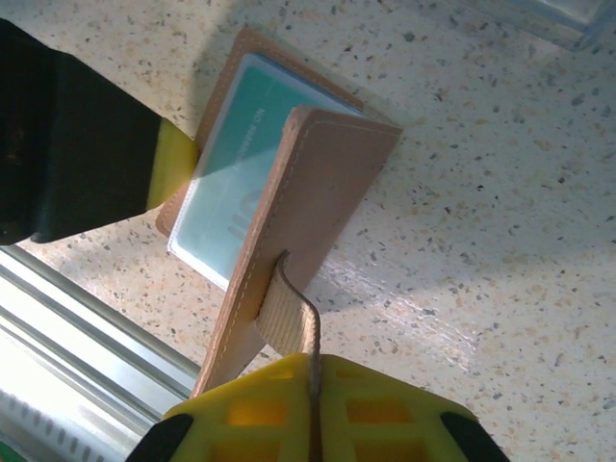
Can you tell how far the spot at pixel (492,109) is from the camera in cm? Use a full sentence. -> The camera sees the spot at pixel (492,109) at a depth of 13.7 cm.
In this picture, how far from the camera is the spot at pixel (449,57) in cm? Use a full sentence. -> The distance from the camera to the spot at pixel (449,57) is 13.7 cm.
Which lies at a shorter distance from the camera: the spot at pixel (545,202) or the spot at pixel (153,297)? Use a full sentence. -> Comparing the spot at pixel (545,202) with the spot at pixel (153,297), the nearer to the camera is the spot at pixel (545,202).
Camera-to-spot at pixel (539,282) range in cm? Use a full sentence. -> The estimated depth of the spot at pixel (539,282) from the camera is 14.8 cm.
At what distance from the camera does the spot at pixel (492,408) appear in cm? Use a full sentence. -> Looking through the camera, the spot at pixel (492,408) is about 16.7 cm away.
